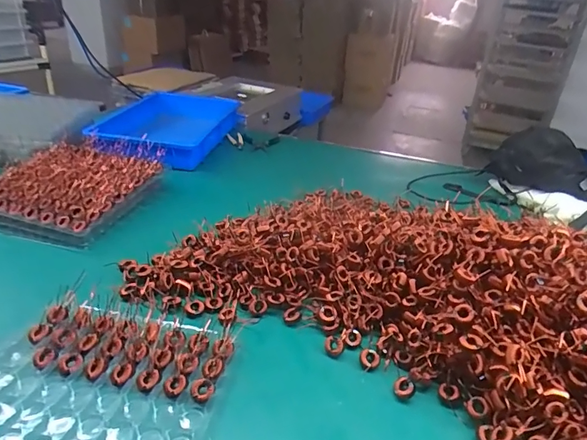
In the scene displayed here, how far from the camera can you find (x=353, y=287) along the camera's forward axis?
0.644 meters

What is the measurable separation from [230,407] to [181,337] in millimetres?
119

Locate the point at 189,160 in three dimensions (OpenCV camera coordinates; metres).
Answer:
(-0.258, -0.149, 1.080)

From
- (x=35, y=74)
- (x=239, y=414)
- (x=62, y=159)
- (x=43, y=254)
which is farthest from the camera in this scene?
(x=35, y=74)

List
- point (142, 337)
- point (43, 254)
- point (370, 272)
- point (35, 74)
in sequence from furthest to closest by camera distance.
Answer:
point (35, 74)
point (43, 254)
point (370, 272)
point (142, 337)

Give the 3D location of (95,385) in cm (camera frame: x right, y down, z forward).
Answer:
(-22.8, 19.1, 50.8)

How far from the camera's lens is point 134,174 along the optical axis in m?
0.876

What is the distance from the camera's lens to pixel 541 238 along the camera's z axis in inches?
22.38

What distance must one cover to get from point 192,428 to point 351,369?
21.0cm

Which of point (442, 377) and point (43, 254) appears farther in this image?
point (43, 254)

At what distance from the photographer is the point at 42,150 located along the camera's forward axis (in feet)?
3.033

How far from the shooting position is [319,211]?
29.86 inches

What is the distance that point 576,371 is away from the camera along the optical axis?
48.4cm

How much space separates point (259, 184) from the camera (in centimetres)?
117.4

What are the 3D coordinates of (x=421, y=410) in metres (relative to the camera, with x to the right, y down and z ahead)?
(0.157, 0.235, 0.520)

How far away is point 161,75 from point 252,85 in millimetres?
355

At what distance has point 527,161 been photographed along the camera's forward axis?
3.338 ft

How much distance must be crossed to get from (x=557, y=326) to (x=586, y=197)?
0.561 m

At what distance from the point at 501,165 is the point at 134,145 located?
88.4cm

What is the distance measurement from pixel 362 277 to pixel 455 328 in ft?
0.492

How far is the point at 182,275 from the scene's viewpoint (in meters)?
0.667

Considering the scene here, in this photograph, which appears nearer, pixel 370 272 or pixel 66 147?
pixel 370 272

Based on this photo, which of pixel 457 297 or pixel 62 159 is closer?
pixel 457 297
